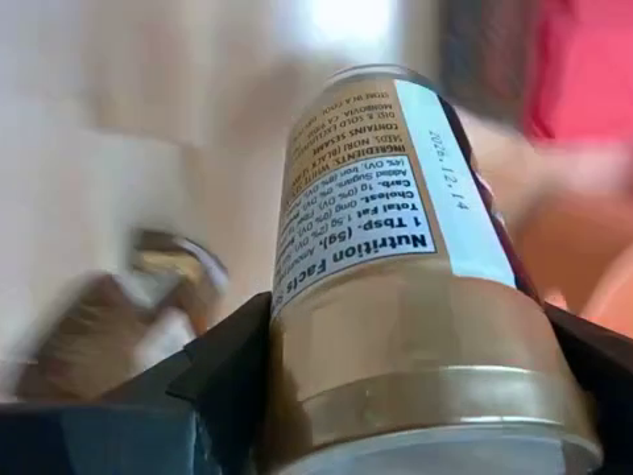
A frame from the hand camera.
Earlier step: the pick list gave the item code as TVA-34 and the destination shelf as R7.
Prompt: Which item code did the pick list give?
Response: The pick list gave the item code TVA-34.

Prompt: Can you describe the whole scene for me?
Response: A labelled jar with a gold-brown band is held upside down between dark gripper fingers, close to the camera. Behind it, out of focus, are a pale surface, a brown object at the left, and pink and orange objects at the right. The background is too blurry to make out much detail.

Prompt: Say which is more distant from the camera: point [103, 374] or the tan spice jar at pixel [397, 251].
Response: point [103, 374]

Prompt: Going by depth from the camera, is point [7, 339] the nearer one relative to point [480, 52]?
Response: no

Prompt: dist point [103, 374] to the tan spice jar at pixel [397, 251]? Measure in m. Number only.
Response: 0.200

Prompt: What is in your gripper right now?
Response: An upside-down seasoning jar

Prompt: Any idea how far point [480, 52] is from point [524, 440]? Measure in m. Number only.
Response: 0.155

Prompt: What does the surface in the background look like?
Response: Pale and light-coloured, out of focus

